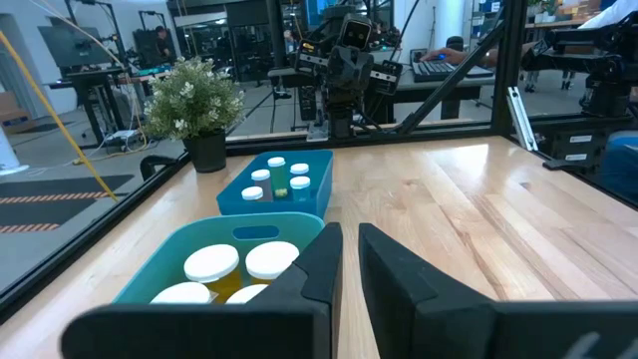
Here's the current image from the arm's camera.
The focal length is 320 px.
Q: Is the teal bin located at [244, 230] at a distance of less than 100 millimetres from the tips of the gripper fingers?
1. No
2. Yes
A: 1. No
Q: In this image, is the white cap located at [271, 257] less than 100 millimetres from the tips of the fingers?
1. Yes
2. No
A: 2. No
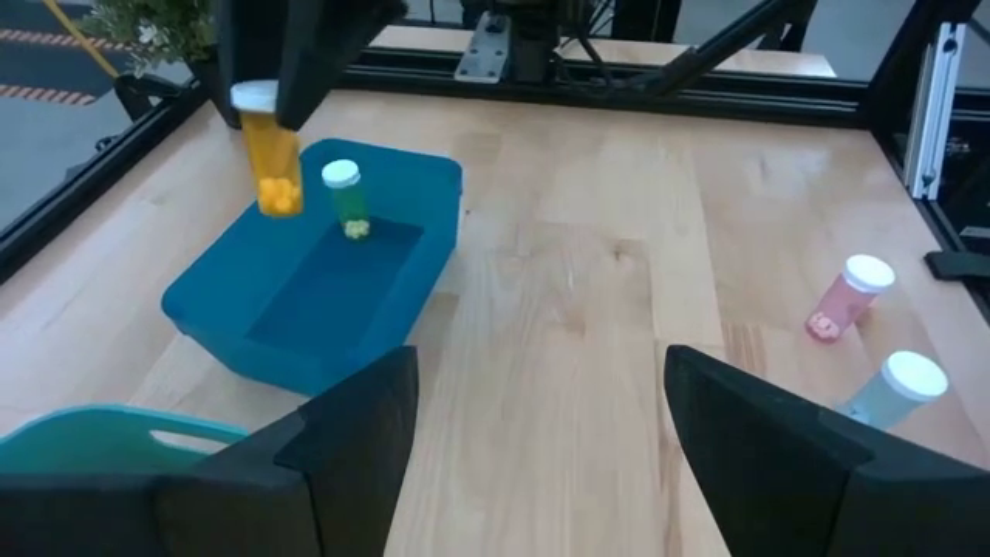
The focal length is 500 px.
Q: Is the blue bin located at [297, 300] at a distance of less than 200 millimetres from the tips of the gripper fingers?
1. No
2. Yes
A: 1. No
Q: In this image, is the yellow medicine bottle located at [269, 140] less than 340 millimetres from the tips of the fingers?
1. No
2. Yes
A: 2. Yes
